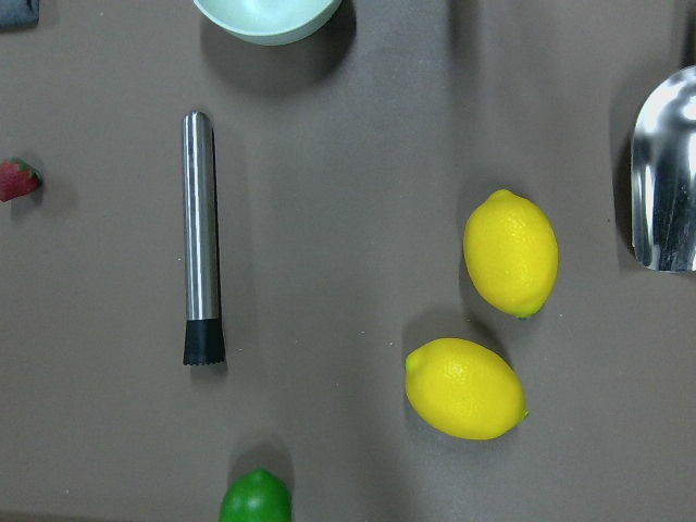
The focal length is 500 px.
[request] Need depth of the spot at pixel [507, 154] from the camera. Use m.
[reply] Approximately 0.404 m.
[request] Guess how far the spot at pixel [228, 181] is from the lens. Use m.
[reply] Roughly 0.426 m.
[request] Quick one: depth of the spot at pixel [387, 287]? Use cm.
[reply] It's roughly 40.7 cm from the lens.
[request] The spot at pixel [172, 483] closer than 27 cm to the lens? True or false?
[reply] false
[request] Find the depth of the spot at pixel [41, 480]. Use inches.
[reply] Roughly 16.7 in.
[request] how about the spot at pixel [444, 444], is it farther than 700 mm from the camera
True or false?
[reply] false
